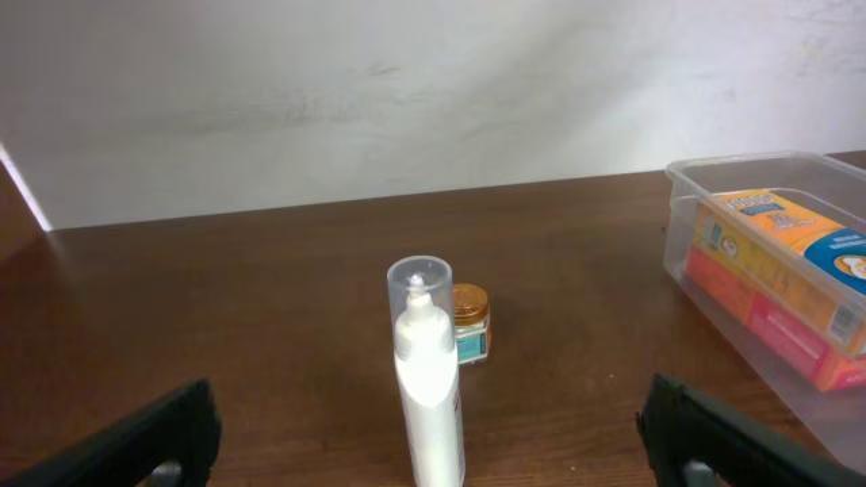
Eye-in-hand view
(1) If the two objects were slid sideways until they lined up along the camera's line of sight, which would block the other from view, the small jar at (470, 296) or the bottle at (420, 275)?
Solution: the bottle
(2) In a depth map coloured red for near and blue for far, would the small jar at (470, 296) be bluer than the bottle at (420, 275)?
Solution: yes
